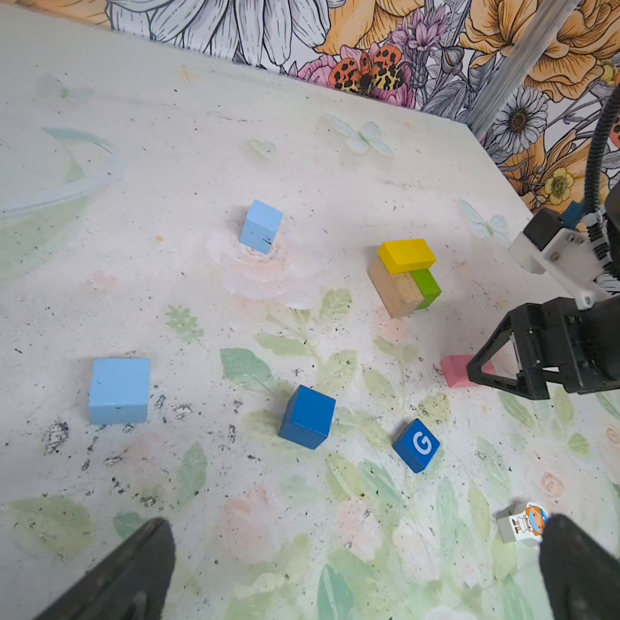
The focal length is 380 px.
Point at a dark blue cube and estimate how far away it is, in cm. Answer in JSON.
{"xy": [307, 416], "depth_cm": 27.3}
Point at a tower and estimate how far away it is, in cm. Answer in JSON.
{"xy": [403, 274], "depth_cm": 40.5}
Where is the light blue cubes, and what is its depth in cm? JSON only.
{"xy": [119, 388], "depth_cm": 22.9}
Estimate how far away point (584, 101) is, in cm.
70.4
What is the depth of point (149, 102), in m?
0.42
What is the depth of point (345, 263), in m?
0.42
